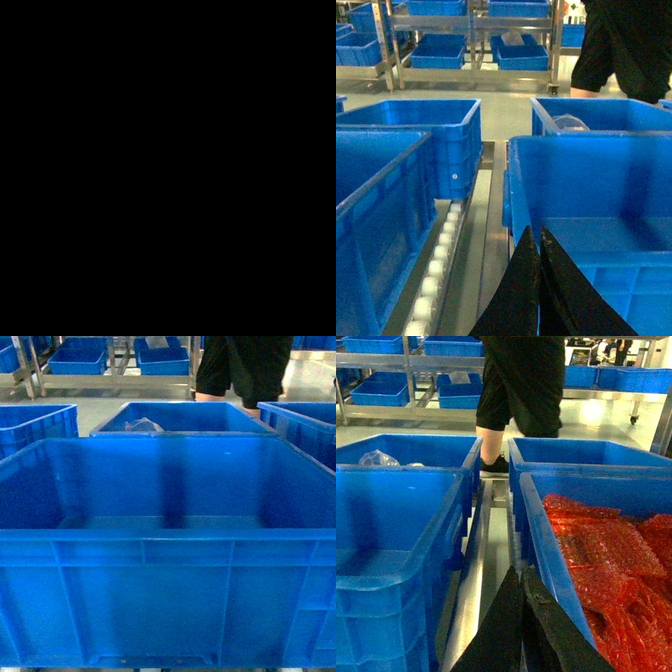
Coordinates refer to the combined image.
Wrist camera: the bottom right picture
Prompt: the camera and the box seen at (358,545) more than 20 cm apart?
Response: yep

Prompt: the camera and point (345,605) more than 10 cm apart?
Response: yep

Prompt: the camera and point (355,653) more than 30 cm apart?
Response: nope

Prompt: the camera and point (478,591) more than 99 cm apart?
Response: nope

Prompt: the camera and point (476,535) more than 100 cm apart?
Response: nope

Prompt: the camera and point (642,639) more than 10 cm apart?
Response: yep

